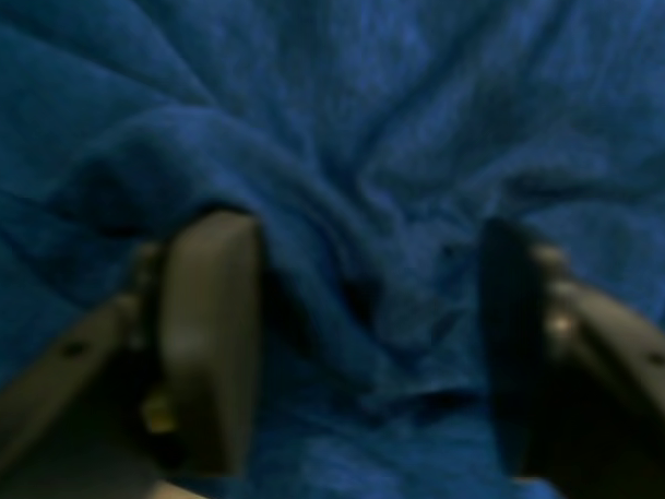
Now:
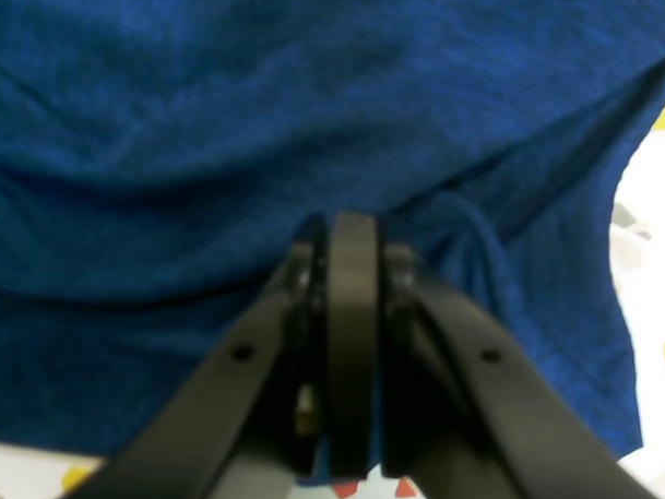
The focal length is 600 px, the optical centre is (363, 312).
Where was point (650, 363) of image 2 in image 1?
hidden
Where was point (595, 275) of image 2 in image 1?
hidden
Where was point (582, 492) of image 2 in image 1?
on the gripper
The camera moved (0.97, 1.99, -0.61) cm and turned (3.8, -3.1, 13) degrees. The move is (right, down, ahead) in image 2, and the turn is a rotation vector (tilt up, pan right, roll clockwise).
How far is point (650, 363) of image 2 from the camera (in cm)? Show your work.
Match in image 1: hidden, so can't triangulate
Depth by eye ≈ 17.9 cm
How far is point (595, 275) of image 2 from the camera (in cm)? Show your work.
Match in image 1: hidden, so can't triangulate
Depth by eye ≈ 16.4 cm
